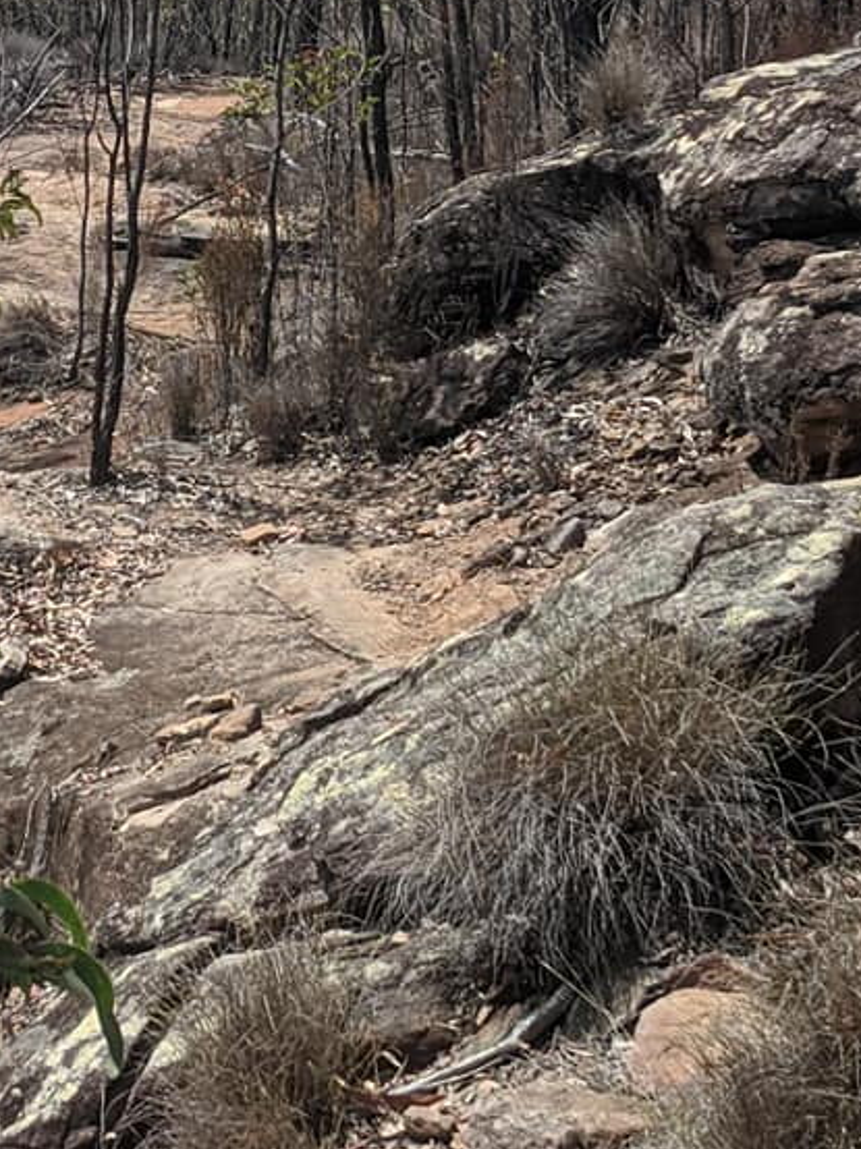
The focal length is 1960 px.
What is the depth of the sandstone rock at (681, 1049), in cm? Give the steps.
Edges: (733, 991), (648, 1096)
Actual span ~ 23.0 cm
Span in the image = sqrt((733 - 648)**2 + (1096 - 991)**2) = 135 px
Distance = focal length * actual span / span in the image = 1960 * 23.0 / 135 = 333.9 cm
